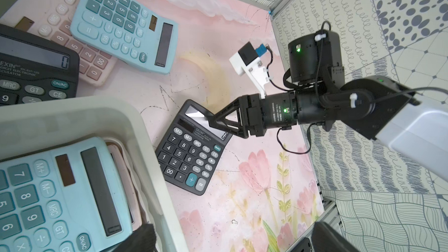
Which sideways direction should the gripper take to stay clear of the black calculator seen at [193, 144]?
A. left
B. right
B
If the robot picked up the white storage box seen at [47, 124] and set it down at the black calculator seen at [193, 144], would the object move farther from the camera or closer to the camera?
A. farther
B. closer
A
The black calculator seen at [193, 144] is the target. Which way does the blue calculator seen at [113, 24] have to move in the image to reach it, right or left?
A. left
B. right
B
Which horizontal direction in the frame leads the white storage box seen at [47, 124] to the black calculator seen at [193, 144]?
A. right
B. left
A
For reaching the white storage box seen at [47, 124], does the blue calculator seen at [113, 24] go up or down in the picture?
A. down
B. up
A
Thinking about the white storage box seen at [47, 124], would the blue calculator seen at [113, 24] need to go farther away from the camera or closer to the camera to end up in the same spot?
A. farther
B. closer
B
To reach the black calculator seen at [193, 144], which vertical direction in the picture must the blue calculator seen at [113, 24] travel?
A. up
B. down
B
